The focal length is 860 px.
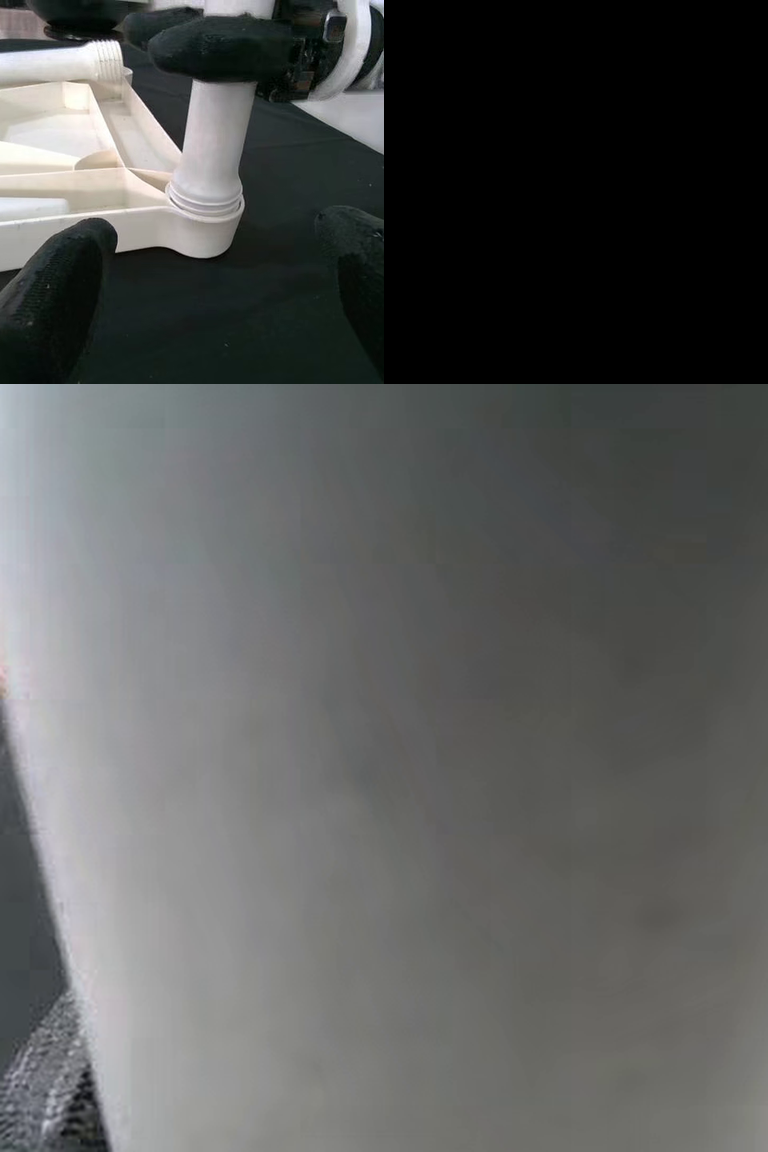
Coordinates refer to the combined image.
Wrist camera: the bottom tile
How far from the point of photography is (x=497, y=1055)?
0.05 meters

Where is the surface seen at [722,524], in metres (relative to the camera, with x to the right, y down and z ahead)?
(0.017, -0.012, 0.044)

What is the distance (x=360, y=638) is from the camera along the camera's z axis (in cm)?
4.4

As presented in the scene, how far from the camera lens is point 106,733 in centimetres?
5.0

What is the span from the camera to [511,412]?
0.04 metres

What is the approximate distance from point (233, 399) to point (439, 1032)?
0.120ft

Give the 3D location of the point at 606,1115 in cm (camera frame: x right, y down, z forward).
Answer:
(1.4, 2.2, 5.4)

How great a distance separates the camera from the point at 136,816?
5.1 centimetres

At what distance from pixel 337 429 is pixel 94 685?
0.066 feet

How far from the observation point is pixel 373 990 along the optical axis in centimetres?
5.0

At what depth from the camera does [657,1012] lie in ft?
0.17

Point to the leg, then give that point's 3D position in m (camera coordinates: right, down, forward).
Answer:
(470, 780), at (0.005, 0.001, 0.046)

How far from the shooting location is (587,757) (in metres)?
0.05
